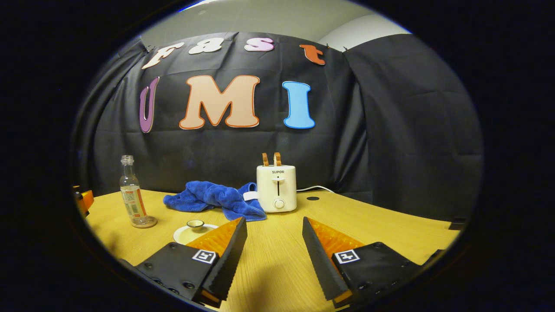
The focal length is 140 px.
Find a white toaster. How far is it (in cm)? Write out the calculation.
Position in the image: (276, 187)
Opposite edges: (257, 189), (295, 188)
Size in pixels = sqrt((295 - 257)^2 + (189 - 188)^2) = 38 px
True size ≈ 12.8 cm
Depth = focal length * true size / size in pixels = 140 * 12.8 / 38 = 47.2 cm
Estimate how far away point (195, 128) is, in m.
0.557
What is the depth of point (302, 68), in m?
0.698
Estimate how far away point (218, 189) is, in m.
0.436
